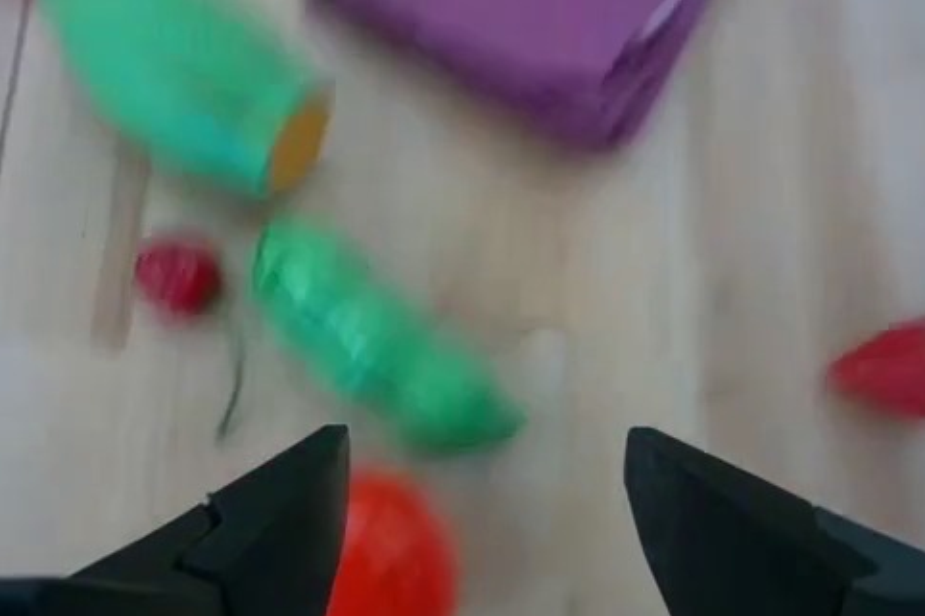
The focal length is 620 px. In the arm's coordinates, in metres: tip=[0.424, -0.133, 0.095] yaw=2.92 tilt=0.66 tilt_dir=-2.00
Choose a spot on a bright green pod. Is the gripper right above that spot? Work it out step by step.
Bright green pod: at (377, 336)
Where the gripper would land: (426, 484)
Error right in the picture ≈ -0.017 m
Error up in the picture ≈ 0.036 m
Picture right, in the arm's axes = (cos(yaw), sin(yaw)) = (cos(2.92), sin(2.92)) = (-0.976, 0.220)
Picture up, in the arm's axes = (-sin(yaw), cos(yaw)) = (-0.220, -0.976)
Move = error right * picture right + error up * picture up = -0.017 * (-0.976, 0.220) + 0.036 * (-0.220, -0.976) = (0.009, -0.039) m
Target = tip + move = (0.424, -0.133) + (0.009, -0.039) = (0.433, -0.172) m
Distance to move = sqrt(0.009^2 + (-0.039)^2) = 0.040 m
Lined up (within 0.02 m)? 0.040 >= 0.02, so no
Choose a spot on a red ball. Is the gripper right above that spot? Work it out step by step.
Red ball: at (384, 588)
Where the gripper would land: (426, 484)
Error right in the picture ≈ -0.015 m
Error up in the picture ≈ -0.026 m
Picture right, in the arm's axes = (cos(yaw), sin(yaw)) = (cos(2.92), sin(2.92)) = (-0.976, 0.220)
Picture up, in the arm's axes = (-sin(yaw), cos(yaw)) = (-0.220, -0.976)
Move = error right * picture right + error up * picture up = -0.015 * (-0.976, 0.220) + (-0.026) * (-0.220, -0.976) = (0.020, 0.022) m
Target = tip + move = (0.424, -0.133) + (0.020, 0.022) = (0.444, -0.111) m
Distance to move = sqrt(0.020^2 + 0.022^2) = 0.030 m
Lined up (within 0.02 m)? 0.030 >= 0.02, so no
